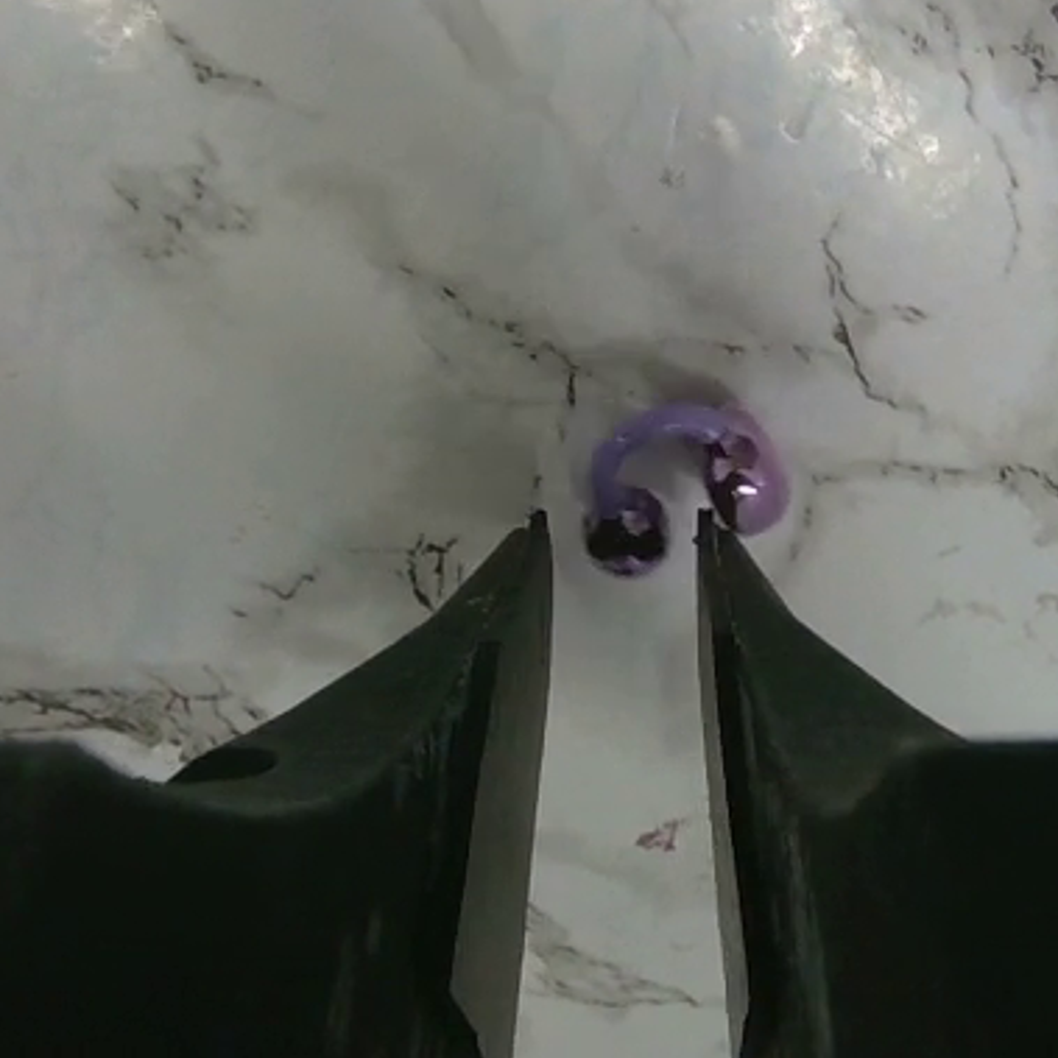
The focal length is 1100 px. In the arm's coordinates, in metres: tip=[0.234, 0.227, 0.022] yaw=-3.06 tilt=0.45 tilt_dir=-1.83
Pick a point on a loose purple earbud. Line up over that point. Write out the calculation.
Loose purple earbud: at (746, 487)
Going straight down, the gripper lands at: (614, 519)
Offset right in the image ≈ 0.018 m
Offset up in the image ≈ 0.005 m
Image right, in the arm's axes = (cos(yaw), sin(yaw)) = (cos(-3.06), sin(-3.06)) = (-0.997, -0.082)
Image up, in the arm's axes = (-sin(yaw), cos(yaw)) = (0.082, -0.997)
Move = offset right × image right + offset up × image up = 0.018 × (-0.997, -0.082) + 0.005 × (0.082, -0.997) = (-0.018, -0.006) m
Goal = tip + move = (0.234, 0.227) + (-0.018, -0.006) = (0.216, 0.221) m
Length of the move = √((-0.018)² + (-0.006)²) = 0.019 m
Lined up to begin with (within 0.02 m)? 0.019 < 0.02, so yes
